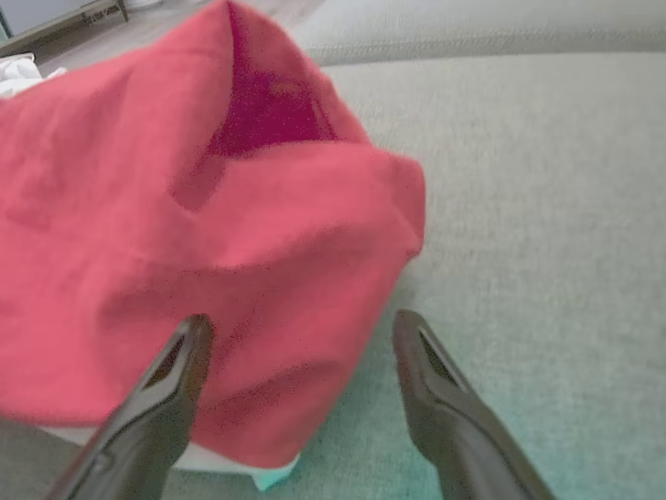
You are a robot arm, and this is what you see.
the red cloth located at (74, 228) distance to camera: 0.136 m
the point at (392, 127) compared to the point at (42, 474), nearer: The point at (42, 474)
more distant of the point at (399, 409) / the point at (440, 424): The point at (399, 409)
